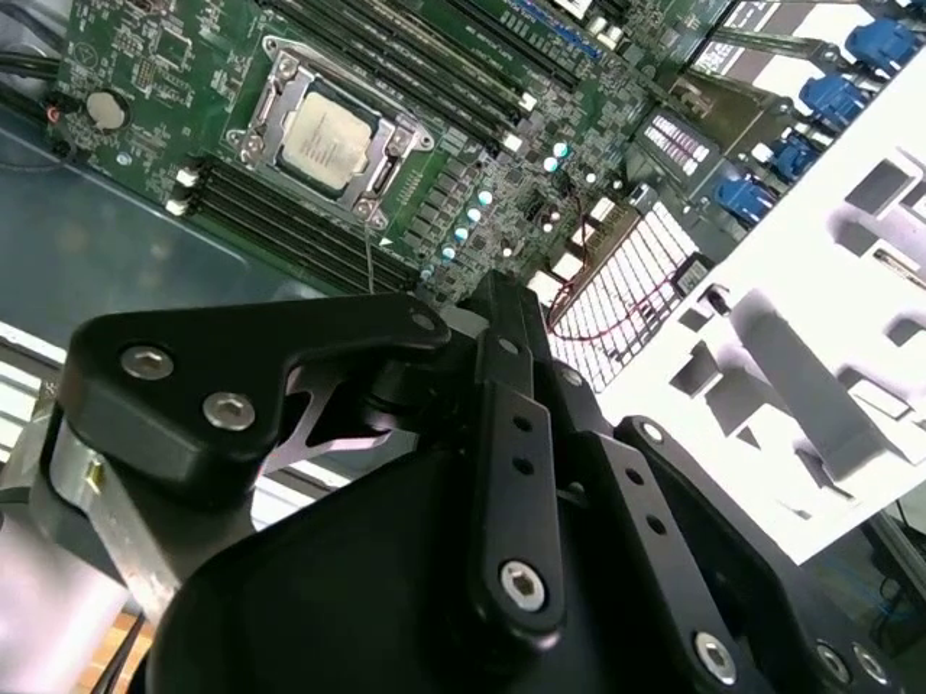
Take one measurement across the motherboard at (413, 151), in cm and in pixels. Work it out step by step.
True span ≈ 31.5 cm
Opposite edges: (80, 151), (624, 151)
Apparent span = 624 - 80 = 544 px
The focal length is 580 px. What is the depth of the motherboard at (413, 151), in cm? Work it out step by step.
Distance = focal length · true span / apparent span = 580 · 31.5 / 544 = 33.6 cm
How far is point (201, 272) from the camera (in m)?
0.327
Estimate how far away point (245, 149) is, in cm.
32.6
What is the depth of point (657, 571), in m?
0.074
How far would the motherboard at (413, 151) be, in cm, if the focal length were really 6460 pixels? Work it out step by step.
Distance = focal length · true span / apparent span = 6460 · 31.5 / 544 = 374.1 cm
